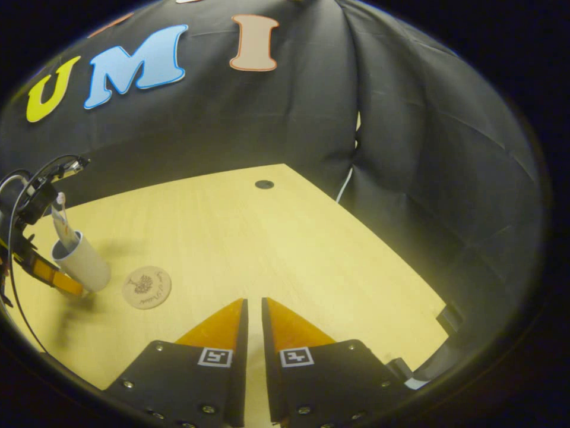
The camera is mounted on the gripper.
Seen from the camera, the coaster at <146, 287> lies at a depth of 21.0 cm.
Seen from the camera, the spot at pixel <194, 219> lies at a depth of 37.7 cm.
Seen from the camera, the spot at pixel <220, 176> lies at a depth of 57.4 cm.
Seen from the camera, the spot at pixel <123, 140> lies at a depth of 38.5 cm.
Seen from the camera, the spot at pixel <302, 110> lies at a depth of 54.1 cm.
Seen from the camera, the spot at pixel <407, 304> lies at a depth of 23.7 cm.
